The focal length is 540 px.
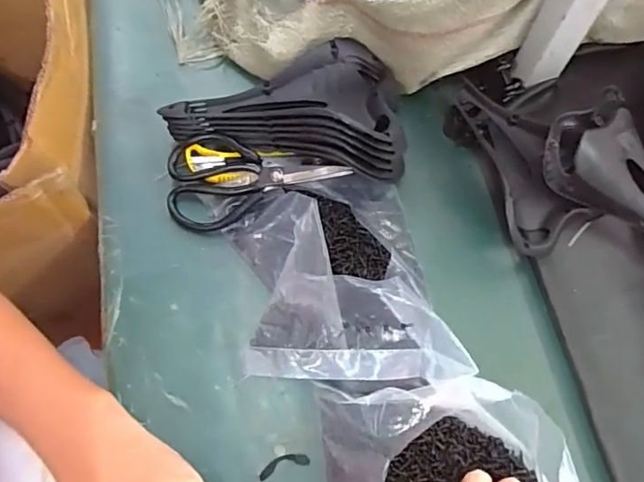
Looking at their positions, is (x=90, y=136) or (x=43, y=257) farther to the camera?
(x=90, y=136)

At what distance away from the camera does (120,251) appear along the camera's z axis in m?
0.554

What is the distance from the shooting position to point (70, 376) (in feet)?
1.382

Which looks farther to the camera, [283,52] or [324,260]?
[283,52]

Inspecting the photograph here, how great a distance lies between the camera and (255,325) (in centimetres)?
52.4

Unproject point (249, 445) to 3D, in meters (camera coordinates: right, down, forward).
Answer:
(-0.065, 0.185, 0.485)

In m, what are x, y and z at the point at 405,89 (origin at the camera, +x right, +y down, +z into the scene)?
(0.098, -0.177, 0.623)

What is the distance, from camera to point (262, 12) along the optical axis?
58.0 centimetres

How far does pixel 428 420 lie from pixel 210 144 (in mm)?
356

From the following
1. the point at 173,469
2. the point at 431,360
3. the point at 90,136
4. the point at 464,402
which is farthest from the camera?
the point at 90,136

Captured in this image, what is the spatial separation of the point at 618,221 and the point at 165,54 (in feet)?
1.832

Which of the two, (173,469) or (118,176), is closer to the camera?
(173,469)

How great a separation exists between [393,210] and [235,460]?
28.8 cm

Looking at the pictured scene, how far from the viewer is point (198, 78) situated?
2.145ft

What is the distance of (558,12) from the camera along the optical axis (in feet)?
1.798

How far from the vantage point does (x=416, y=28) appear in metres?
0.532

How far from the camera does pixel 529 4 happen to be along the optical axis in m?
0.565

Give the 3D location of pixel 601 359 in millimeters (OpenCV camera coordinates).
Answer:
(264, 112, 503)

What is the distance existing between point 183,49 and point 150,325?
0.341 m

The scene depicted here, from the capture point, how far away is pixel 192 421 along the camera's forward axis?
0.493m

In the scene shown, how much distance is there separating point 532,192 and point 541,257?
73 millimetres

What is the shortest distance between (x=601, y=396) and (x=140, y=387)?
0.426 m

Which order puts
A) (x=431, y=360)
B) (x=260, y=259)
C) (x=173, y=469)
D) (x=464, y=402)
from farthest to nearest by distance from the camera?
1. (x=260, y=259)
2. (x=431, y=360)
3. (x=464, y=402)
4. (x=173, y=469)
